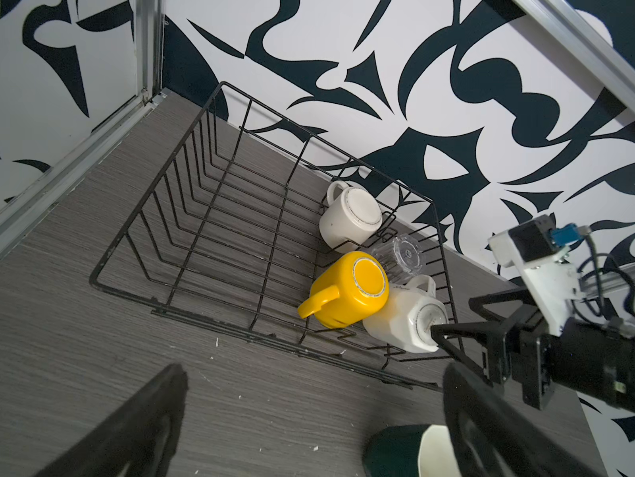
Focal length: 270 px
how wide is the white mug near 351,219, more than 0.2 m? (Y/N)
N.
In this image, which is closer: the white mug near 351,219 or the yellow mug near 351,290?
yellow mug
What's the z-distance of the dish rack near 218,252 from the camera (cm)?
39.2
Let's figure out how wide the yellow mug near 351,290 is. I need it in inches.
2.9
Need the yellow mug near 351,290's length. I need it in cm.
11.2
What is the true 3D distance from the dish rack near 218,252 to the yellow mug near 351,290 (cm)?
20.1
